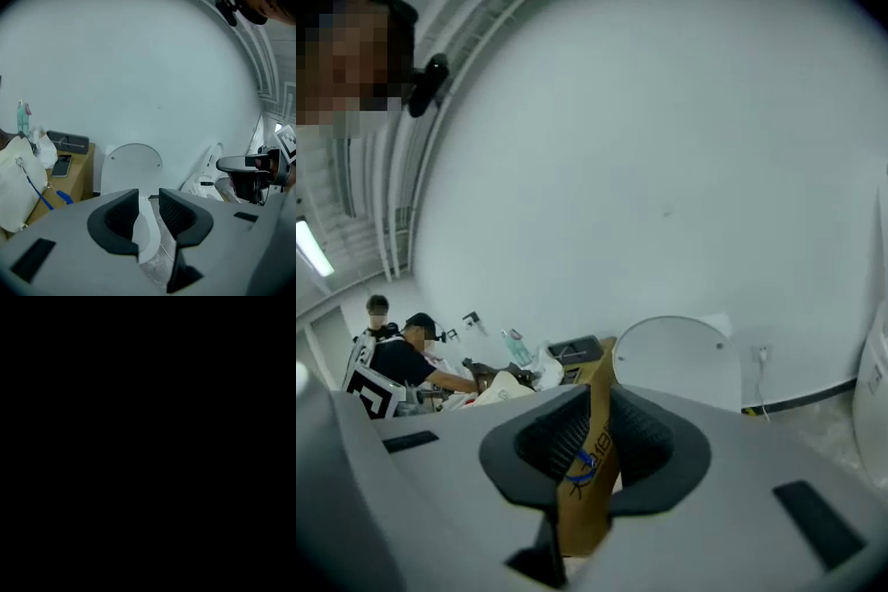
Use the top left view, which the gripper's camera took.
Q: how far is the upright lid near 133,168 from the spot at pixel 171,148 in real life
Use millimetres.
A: I'd say 445 mm.
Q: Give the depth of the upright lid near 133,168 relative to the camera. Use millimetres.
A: It's about 502 mm away.
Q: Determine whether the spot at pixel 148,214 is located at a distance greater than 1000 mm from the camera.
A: No.
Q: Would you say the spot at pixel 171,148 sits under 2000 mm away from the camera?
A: Yes.
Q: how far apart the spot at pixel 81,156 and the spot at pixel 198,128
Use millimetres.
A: I'd say 1001 mm.
